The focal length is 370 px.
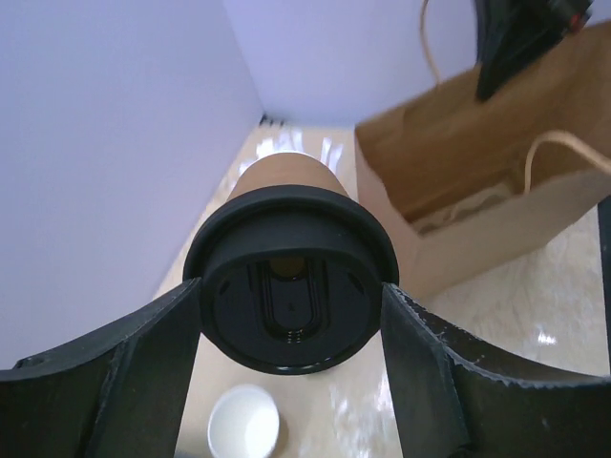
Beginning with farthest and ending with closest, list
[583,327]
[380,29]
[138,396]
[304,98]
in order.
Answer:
[304,98] > [380,29] > [583,327] > [138,396]

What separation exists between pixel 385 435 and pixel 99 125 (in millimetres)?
586

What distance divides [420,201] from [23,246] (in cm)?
52.2

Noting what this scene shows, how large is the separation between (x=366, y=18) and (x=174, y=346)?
2.356ft

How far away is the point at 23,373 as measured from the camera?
6.3 cm

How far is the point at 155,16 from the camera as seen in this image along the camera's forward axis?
0.60 meters

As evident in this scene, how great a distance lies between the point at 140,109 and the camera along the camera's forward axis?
23.73 inches

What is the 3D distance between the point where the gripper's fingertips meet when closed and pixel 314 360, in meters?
0.03

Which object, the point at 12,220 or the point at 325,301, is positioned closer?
the point at 325,301

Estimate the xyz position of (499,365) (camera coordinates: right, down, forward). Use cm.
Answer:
(3.7, 2.6, 7.2)

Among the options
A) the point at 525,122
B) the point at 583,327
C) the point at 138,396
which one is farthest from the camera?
the point at 583,327

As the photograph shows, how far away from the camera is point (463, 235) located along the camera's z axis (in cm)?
34.4

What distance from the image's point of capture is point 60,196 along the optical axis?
1.655 feet

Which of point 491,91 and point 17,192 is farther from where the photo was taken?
point 17,192

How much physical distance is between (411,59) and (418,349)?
725 millimetres

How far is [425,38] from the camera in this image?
64.4 cm

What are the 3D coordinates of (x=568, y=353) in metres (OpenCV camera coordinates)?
(0.336, 0.159, 0.481)

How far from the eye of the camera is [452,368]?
76 mm

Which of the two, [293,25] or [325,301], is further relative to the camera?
[293,25]

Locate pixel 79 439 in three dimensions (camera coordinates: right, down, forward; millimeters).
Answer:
(-42, 38, 67)

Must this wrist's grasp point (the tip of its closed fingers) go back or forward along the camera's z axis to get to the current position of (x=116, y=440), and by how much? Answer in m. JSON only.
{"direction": "back", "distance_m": 0.068}

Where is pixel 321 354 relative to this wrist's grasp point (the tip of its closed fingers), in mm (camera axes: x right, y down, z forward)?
(12, 25, 0)

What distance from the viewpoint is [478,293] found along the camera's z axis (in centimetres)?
55.3

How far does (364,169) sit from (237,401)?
32.0 centimetres

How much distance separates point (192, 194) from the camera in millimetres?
744

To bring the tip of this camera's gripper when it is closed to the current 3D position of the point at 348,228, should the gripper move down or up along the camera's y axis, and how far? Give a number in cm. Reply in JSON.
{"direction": "up", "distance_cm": 2.6}
